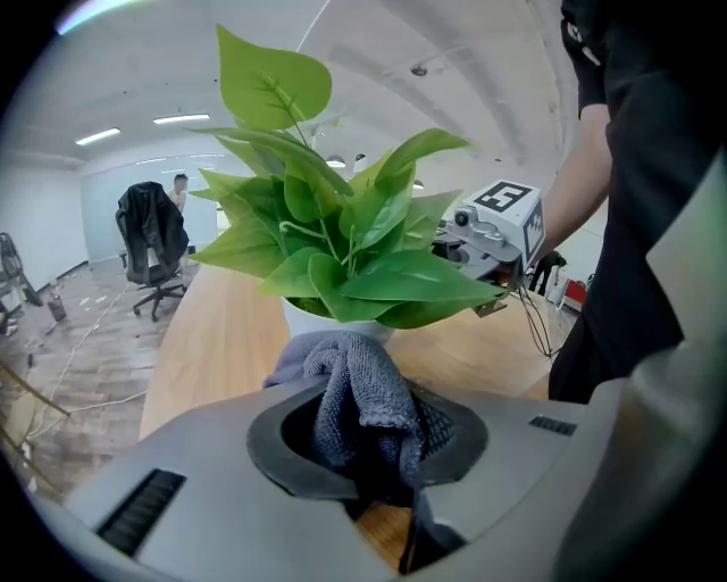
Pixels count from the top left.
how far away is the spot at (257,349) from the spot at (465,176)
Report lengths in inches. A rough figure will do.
I get 281 in.
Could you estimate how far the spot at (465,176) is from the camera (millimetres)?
It's 4780 mm away.
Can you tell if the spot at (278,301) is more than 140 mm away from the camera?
Yes.
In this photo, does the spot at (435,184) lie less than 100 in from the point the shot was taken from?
No.
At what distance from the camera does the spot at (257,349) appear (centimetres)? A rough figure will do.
It's 19 cm away.
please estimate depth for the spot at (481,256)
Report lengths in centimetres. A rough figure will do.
15 cm.
